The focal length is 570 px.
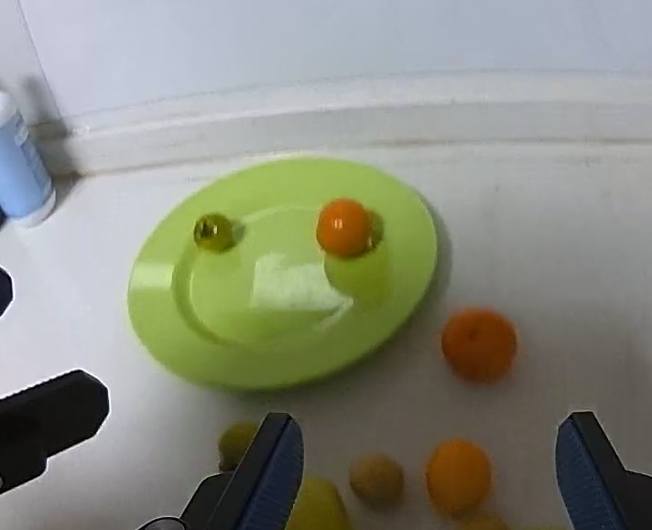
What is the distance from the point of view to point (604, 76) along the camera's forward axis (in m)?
0.428

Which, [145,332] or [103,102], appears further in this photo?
[103,102]

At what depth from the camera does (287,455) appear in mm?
110

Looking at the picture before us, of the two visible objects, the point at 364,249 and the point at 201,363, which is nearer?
the point at 201,363

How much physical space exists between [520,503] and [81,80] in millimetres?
510

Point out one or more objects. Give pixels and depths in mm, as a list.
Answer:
- white-and-blue pump bottle [5, 154]: 455 mm
- white tabletop [648, 301]: 328 mm
- big orange [480, 345]: 293 mm
- small dark green fruit [211, 231]: 415 mm
- green plate [201, 319]: 377 mm

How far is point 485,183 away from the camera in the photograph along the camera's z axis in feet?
1.437

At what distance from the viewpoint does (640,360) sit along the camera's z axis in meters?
0.299

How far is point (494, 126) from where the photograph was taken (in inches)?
18.29

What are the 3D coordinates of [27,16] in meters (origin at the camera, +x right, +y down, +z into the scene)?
(-0.295, -0.231, 0.447)

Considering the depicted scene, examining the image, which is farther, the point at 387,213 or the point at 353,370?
the point at 387,213

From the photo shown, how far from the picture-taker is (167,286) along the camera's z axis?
0.395 m

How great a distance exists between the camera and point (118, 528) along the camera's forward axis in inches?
11.15

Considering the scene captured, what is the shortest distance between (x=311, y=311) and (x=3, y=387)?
247 millimetres

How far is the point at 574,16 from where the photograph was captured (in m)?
0.396

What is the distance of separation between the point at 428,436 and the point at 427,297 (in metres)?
0.101

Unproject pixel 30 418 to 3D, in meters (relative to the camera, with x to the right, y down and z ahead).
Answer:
(-0.068, 0.033, 0.112)

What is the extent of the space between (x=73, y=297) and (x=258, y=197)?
17.3cm
